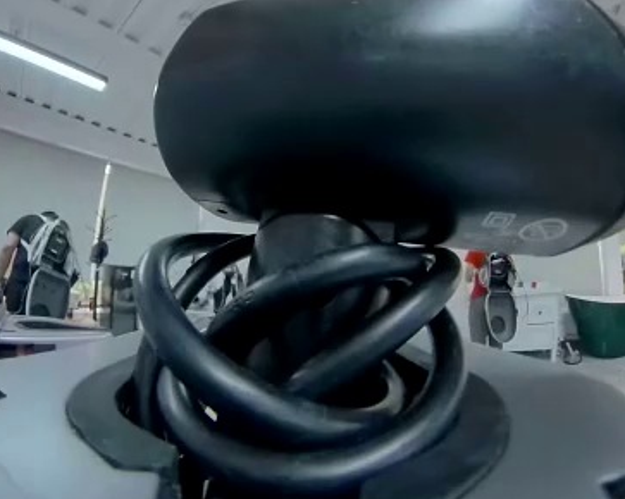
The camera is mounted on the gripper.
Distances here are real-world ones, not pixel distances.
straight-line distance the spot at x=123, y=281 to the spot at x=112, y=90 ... 2.25 meters
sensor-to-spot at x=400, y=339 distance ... 0.07 meters
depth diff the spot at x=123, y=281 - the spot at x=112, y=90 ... 0.90 meters
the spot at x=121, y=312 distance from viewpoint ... 2.75 meters
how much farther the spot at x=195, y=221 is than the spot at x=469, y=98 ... 4.06 meters
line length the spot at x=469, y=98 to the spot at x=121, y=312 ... 3.70 meters
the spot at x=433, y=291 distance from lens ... 0.07 meters
